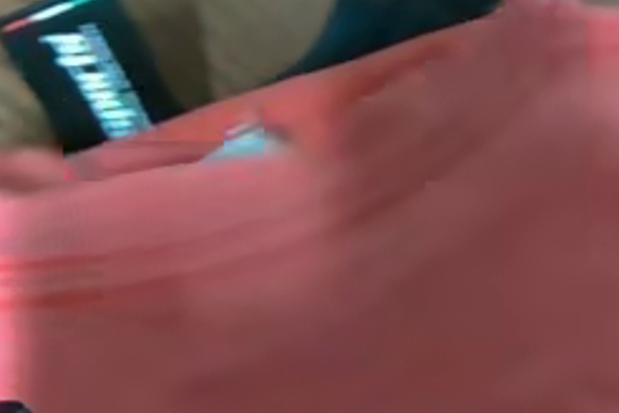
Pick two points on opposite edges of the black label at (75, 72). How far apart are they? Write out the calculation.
True size ≈ 3.5 cm
Edge pixels: (35, 96), (140, 35)
Size in the image = √((140 - 35)² + (96 - 35)²) = 121 px
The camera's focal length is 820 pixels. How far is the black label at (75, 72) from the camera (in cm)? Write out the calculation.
Distance = focal length · true size / size in the image = 820 · 3.5 / 121 = 23.7 cm
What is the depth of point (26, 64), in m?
0.24
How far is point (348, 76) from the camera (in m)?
0.21
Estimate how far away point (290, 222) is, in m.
0.19
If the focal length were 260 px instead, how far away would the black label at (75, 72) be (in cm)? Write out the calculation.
Distance = focal length · true size / size in the image = 260 · 3.5 / 121 = 7.5 cm
